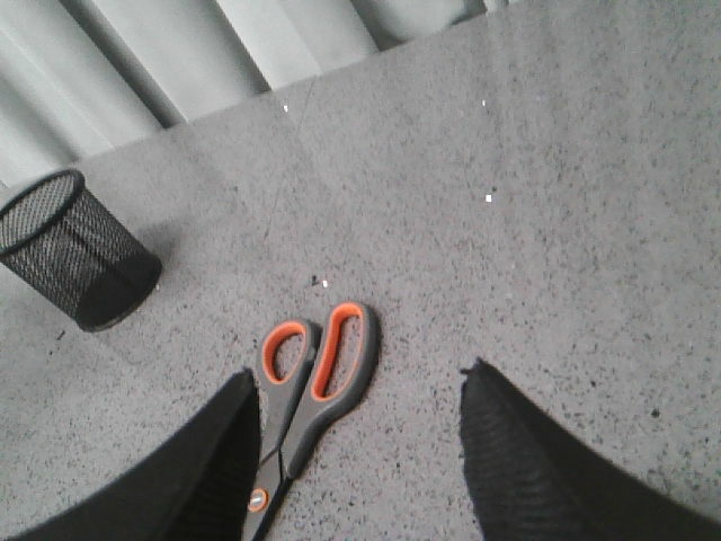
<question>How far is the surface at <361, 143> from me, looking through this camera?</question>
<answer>18.5 inches or so.</answer>
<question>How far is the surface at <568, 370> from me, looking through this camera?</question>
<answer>10.2 inches or so.</answer>
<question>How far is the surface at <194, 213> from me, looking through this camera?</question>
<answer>20.1 inches or so.</answer>
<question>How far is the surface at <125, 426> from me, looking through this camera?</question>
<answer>14.1 inches or so.</answer>
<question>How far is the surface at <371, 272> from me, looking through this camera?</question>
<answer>14.1 inches or so.</answer>
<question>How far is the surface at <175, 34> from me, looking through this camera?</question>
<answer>23.2 inches or so.</answer>
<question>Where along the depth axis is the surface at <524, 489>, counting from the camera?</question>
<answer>3.1 inches or so.</answer>
